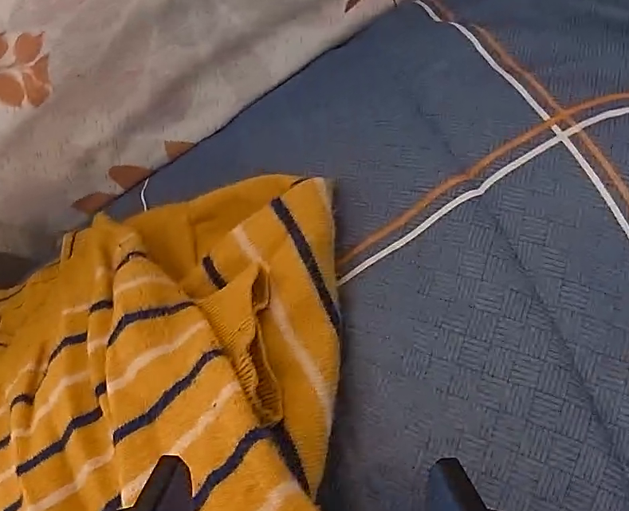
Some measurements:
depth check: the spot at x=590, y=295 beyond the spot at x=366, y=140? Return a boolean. false
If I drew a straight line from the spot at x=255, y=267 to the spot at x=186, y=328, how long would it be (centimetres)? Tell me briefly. Roughly 3.8cm in a straight line.
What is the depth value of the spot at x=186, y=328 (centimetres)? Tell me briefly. That's 19.5cm.
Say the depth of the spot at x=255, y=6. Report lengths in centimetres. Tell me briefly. The spot at x=255, y=6 sits about 25.1cm away.
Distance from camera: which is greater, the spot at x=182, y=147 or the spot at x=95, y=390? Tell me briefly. My answer is the spot at x=182, y=147.
